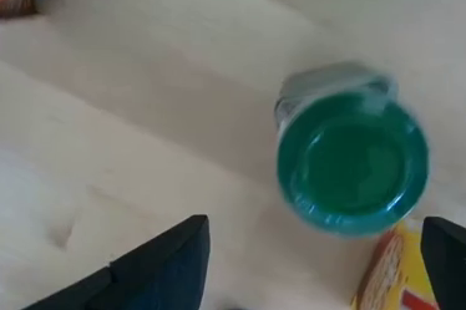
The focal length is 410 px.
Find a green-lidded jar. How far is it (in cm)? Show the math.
Location: (351, 168)
Endpoints: (278, 151), (426, 147)
Size in pixels = sqrt((426 - 278)^2 + (151 - 147)^2) = 148 px
Real size: about 4.2 cm
Distance = focal length * real size / size in pixels = 410 * 4.2 / 148 = 11.6 cm
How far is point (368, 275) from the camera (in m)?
0.24
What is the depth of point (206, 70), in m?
0.22
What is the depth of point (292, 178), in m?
0.12
